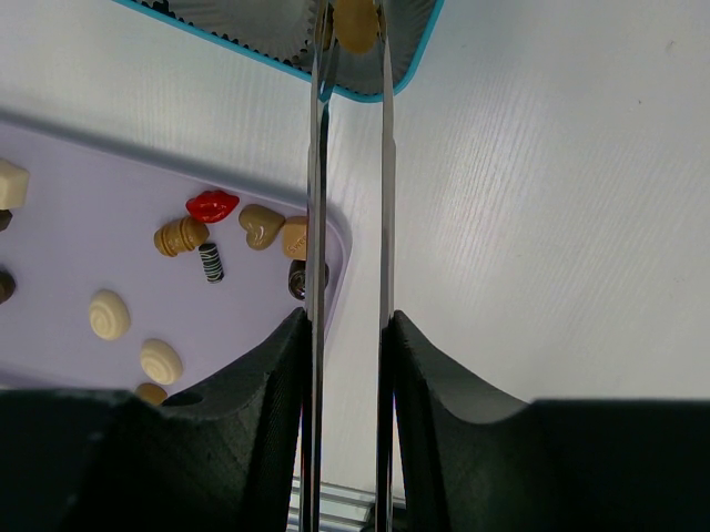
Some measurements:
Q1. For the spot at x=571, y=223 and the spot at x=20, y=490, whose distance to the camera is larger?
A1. The spot at x=571, y=223.

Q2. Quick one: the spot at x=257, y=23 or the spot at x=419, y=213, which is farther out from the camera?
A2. The spot at x=419, y=213.

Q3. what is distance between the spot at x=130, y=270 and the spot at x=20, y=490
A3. 12.0 inches.

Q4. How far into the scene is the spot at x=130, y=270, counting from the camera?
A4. 11.9 inches.

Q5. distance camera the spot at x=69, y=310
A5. 12.6 inches.

